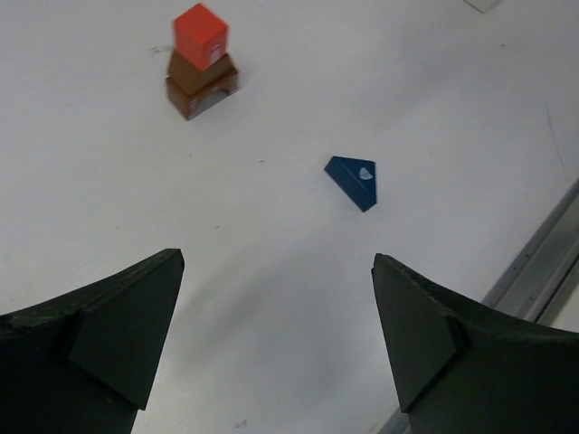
A guess about which side of the blue block @ x=355, y=175 the brown block @ x=190, y=79 is on turned out correct. Which side was guessed, left or right?
left

To push the brown block @ x=190, y=79 toward the blue block @ x=355, y=175, which side of the brown block @ x=190, y=79 does my hand go on, right or left, from the camera's view?
left

If a waterline drawn on the image rose steadily from its bottom edge, which of the brown block @ x=190, y=79 or the blue block @ x=355, y=175 would it reach last?
the brown block

If you cropped rows off the top of the photo one at a time, which of the blue block @ x=355, y=175 or the red cube @ x=200, y=31 would disappear first?
the red cube

